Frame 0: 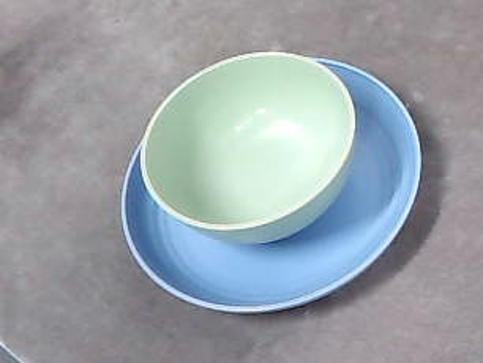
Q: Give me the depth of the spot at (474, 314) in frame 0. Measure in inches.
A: 15.4 inches
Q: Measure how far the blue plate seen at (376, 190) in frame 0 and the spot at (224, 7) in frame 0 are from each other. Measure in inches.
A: 9.2 inches
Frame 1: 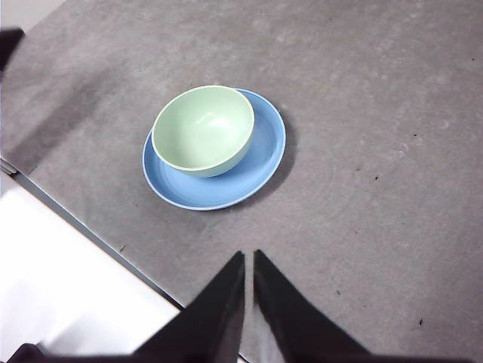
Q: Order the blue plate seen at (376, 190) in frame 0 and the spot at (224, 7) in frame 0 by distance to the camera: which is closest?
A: the blue plate seen at (376, 190) in frame 0
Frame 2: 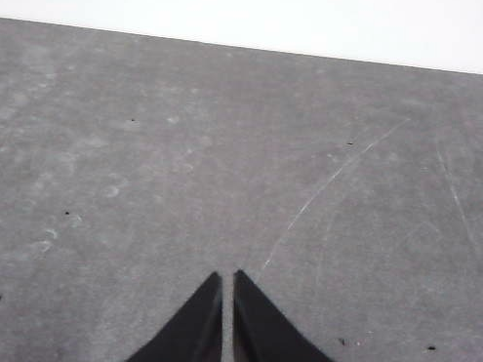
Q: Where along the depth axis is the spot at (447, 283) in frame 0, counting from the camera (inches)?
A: 16.0 inches
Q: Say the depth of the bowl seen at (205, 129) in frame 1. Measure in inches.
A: 19.3 inches
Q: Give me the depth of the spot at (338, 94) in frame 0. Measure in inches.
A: 17.5 inches
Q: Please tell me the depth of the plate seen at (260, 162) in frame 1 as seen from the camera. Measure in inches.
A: 17.8 inches
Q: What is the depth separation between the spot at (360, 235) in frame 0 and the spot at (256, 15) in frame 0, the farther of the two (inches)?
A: 6.0 inches
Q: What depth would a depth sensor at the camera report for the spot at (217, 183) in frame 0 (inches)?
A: 19.2 inches
